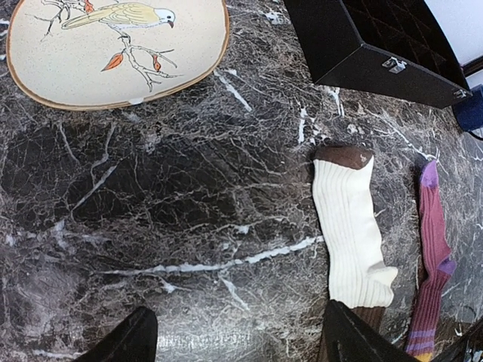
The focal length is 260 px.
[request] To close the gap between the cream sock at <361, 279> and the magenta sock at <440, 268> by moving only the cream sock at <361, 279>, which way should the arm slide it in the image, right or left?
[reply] Right
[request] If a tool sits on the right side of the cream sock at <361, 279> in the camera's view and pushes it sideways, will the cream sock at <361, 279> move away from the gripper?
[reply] No
